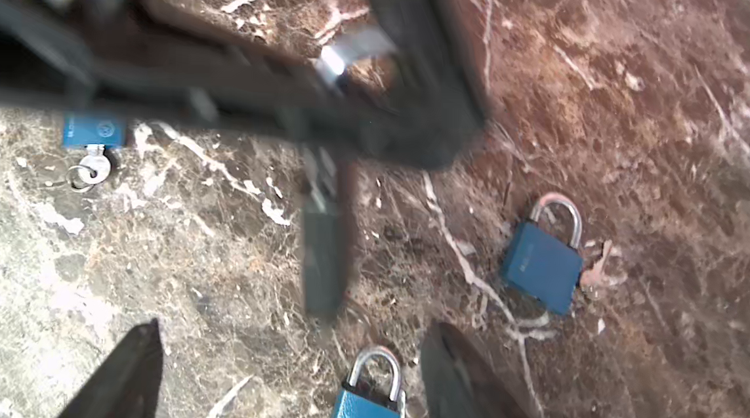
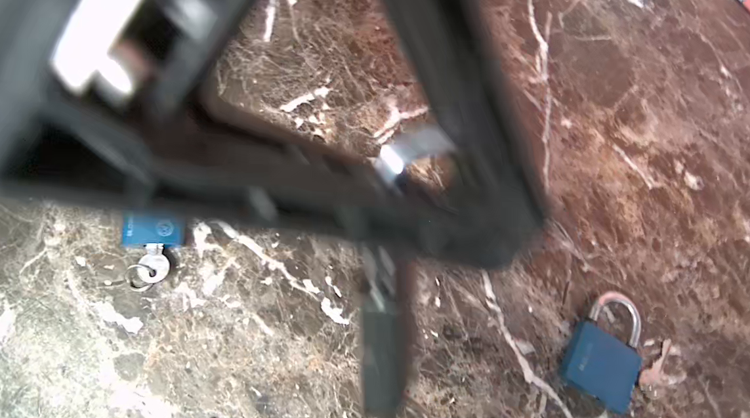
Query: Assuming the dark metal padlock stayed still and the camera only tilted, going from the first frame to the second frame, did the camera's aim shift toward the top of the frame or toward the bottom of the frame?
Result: Toward the top of the frame.
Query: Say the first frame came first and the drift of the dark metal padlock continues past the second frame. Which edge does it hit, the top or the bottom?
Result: The bottom.
